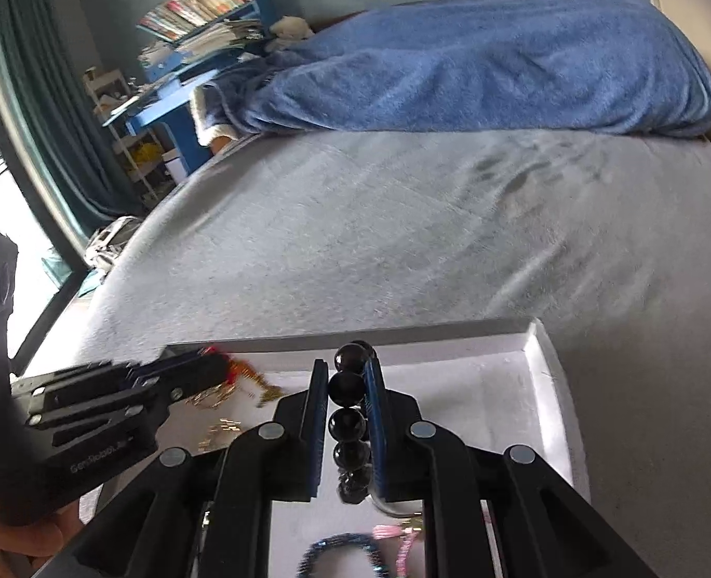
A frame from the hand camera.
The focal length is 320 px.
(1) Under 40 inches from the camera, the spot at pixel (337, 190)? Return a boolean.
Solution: true
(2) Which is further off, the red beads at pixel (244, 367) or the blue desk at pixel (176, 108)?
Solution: blue desk
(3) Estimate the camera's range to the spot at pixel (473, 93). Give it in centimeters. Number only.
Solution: 54.2
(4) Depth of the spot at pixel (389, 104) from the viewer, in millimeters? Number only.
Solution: 619
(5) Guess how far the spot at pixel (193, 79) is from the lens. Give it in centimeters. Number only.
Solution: 95.9
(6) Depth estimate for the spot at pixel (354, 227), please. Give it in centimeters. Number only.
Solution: 35.8
